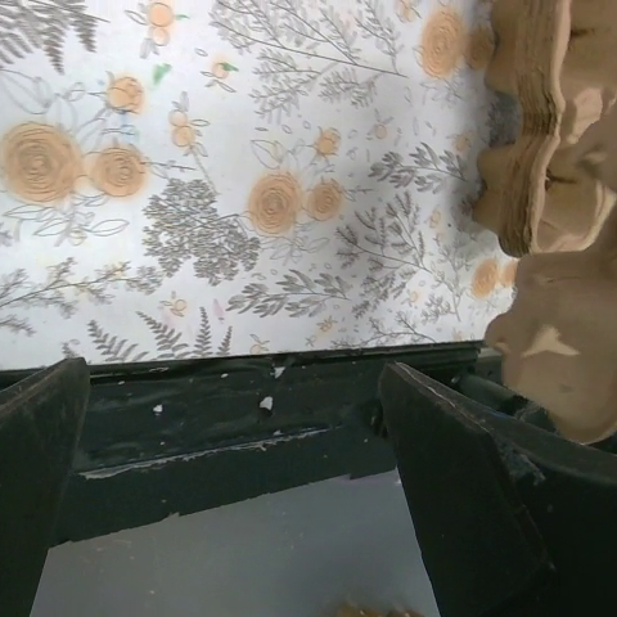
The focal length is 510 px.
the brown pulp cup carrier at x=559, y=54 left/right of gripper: right
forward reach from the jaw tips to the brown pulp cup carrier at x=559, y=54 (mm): 255
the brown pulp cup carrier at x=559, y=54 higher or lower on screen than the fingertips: higher
